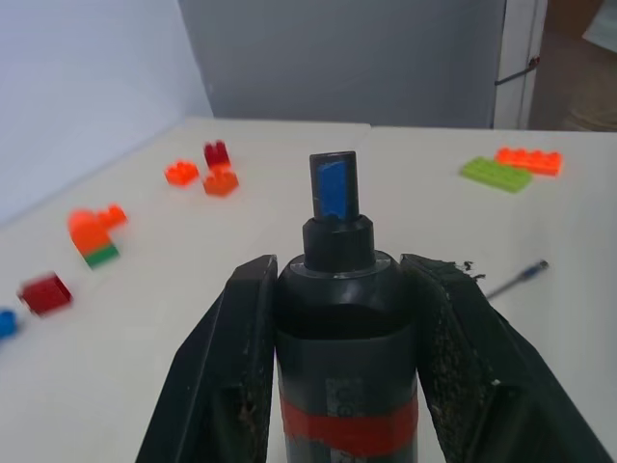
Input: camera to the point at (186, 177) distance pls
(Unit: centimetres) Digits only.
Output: 51.2
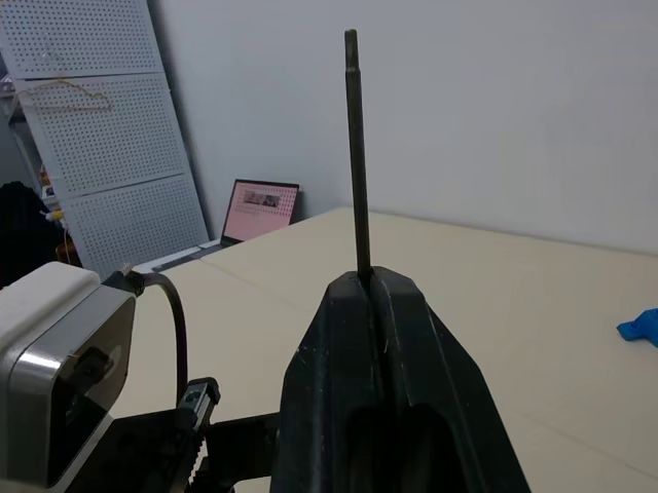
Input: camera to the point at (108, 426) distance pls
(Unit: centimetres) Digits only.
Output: 14.0
